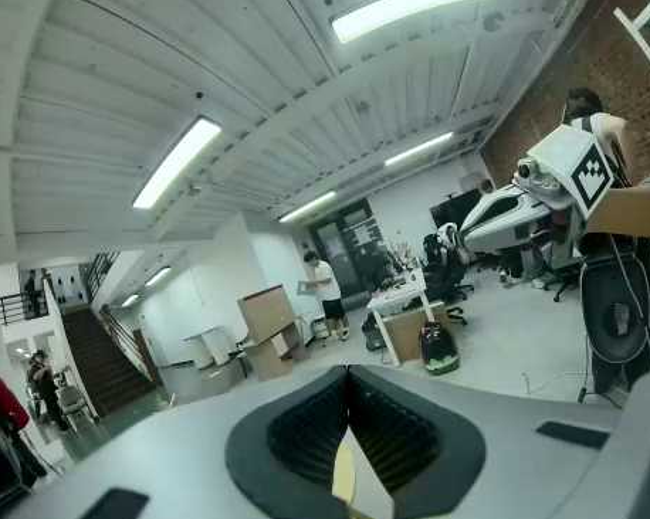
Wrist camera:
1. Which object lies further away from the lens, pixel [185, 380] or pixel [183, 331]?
pixel [183, 331]
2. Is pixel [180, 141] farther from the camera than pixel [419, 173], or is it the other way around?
pixel [419, 173]
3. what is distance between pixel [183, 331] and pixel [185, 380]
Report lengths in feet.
5.4 feet
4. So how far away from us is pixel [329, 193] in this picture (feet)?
12.0 feet
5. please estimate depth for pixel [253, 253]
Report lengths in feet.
12.3 feet
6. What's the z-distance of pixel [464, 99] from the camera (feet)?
8.3 feet
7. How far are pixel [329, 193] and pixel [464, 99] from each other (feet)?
9.0 feet
